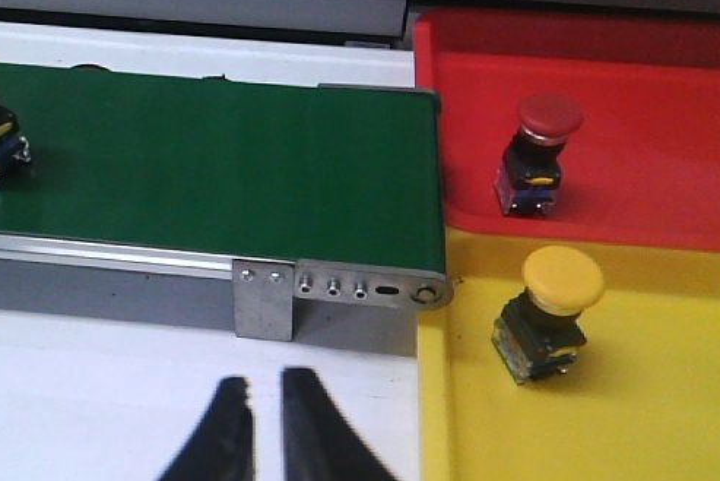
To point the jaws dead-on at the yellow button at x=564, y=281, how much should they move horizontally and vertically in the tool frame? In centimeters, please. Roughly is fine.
Move the gripper 14 centimetres to the right and 7 centimetres down.
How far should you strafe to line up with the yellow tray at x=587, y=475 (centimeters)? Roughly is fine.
Just about 16 centimetres to the right.
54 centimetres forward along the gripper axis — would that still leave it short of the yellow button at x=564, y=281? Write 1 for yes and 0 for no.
0
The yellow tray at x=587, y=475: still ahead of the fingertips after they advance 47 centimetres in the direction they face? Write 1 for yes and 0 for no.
0
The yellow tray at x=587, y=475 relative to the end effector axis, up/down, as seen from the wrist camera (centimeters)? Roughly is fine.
Target offset 17 centimetres down.
